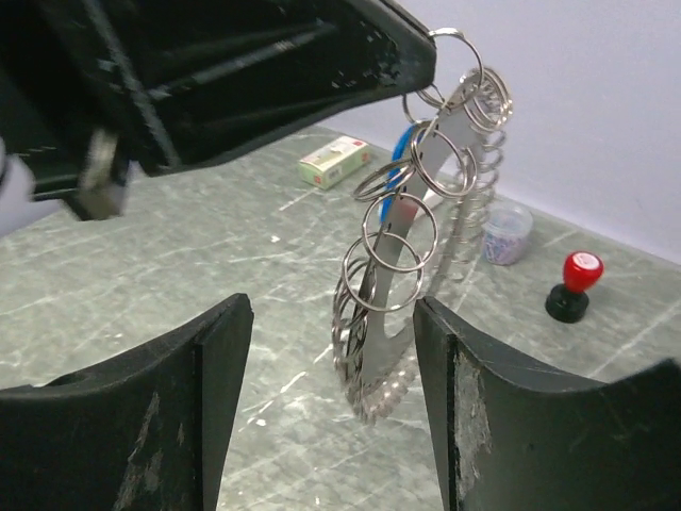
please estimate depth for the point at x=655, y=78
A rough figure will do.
0.44 m

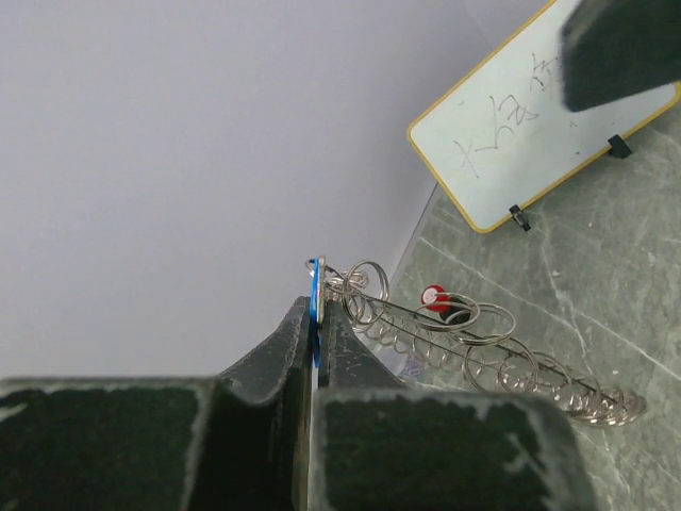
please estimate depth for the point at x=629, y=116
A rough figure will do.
0.53 m

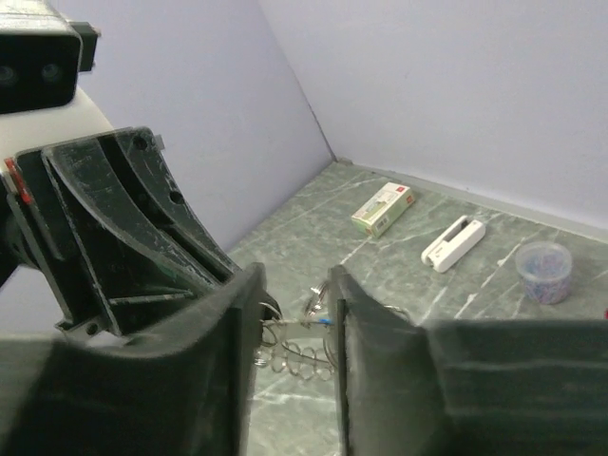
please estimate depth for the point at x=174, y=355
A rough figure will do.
0.06 m

